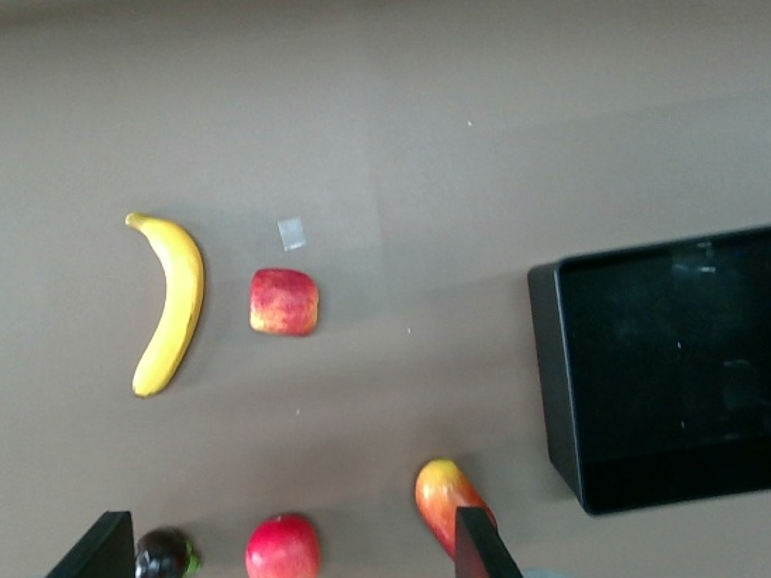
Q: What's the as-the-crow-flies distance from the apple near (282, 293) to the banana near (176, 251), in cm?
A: 12.0
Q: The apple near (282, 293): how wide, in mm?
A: 65
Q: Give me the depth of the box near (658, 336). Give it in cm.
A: 58.0
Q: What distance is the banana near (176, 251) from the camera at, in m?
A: 0.548
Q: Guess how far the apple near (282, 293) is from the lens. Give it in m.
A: 0.522
